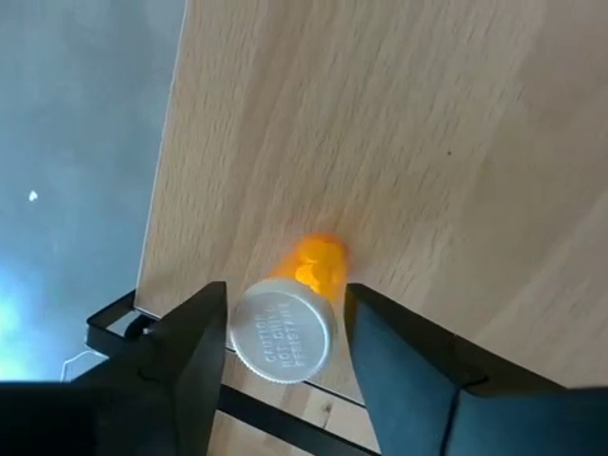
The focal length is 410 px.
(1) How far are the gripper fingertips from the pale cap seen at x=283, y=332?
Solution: The fingertips are 11 millimetres from the pale cap seen at x=283, y=332.
